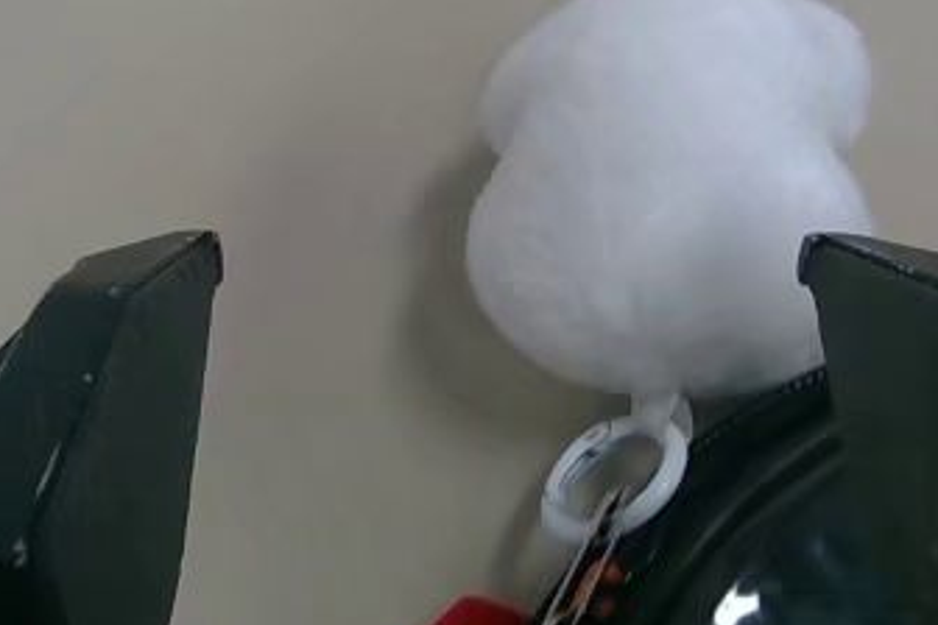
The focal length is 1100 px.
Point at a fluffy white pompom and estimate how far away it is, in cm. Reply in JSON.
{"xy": [674, 174], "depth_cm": 14.0}
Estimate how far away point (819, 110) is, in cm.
15.2
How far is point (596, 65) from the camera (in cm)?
15.0
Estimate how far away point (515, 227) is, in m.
0.151
